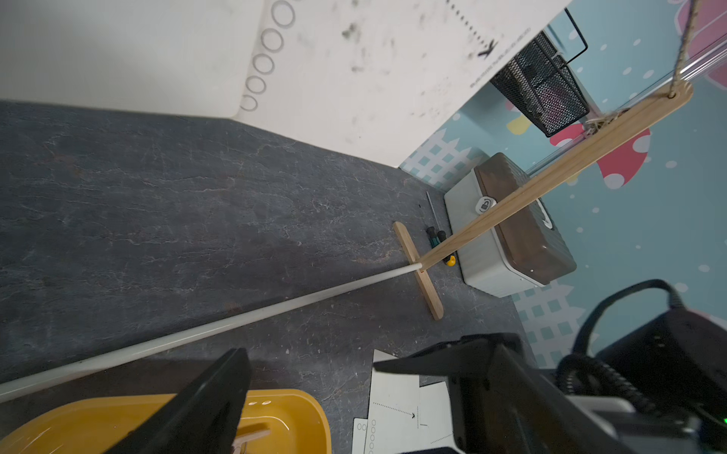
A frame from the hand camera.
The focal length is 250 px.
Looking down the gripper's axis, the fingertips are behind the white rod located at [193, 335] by 13.8 centimeters.
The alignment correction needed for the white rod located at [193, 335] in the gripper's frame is 19.5 centimeters left and 14.9 centimeters down.
